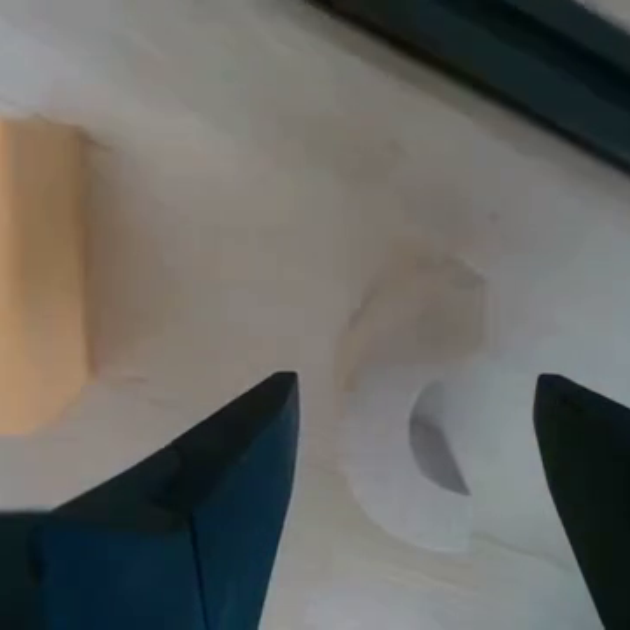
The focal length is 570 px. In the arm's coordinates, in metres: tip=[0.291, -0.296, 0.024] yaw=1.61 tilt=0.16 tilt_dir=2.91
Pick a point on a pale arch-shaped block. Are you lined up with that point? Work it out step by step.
Pale arch-shaped block: at (424, 436)
Where the gripper would land: (392, 357)
Offset right in the image ≈ 0.009 m
Offset up in the image ≈ -0.021 m
Image right, in the arm's axes = (cos(yaw), sin(yaw)) = (cos(1.61), sin(1.61)) = (-0.039, 0.999)
Image up, in the arm's axes = (-sin(yaw), cos(yaw)) = (-0.999, -0.039)
Move = offset right · image right + offset up · image up = 0.009 · (-0.039, 0.999) + (-0.021) · (-0.999, -0.039) = (0.021, 0.010) m
New position = tip + move = (0.291, -0.296) + (0.021, 0.010) = (0.312, -0.286) m
Distance to move = √(0.021² + 0.010²) = 0.023 m
Lined up (within 0.02 m)? 0.023 ≥ 0.02, so no
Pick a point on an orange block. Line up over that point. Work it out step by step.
Orange block: at (9, 272)
Where the gripper would land: (392, 357)
Offset right in the image ≈ -0.072 m
Offset up in the image ≈ 0.027 m
Image right, in the arm's axes = (cos(yaw), sin(yaw)) = (cos(1.61), sin(1.61)) = (-0.039, 0.999)
Image up, in the arm's axes = (-sin(yaw), cos(yaw)) = (-0.999, -0.039)
Move = offset right · image right + offset up · image up = -0.072 · (-0.039, 0.999) + 0.027 · (-0.999, -0.039) = (-0.024, -0.073) m
New position = tip + move = (0.291, -0.296) + (-0.024, -0.073) = (0.267, -0.369) m
Distance to move = √((-0.024)² + (-0.073)²) = 0.077 m
Lined up before moving (within 0.02 m)? 0.077 ≥ 0.02, so no
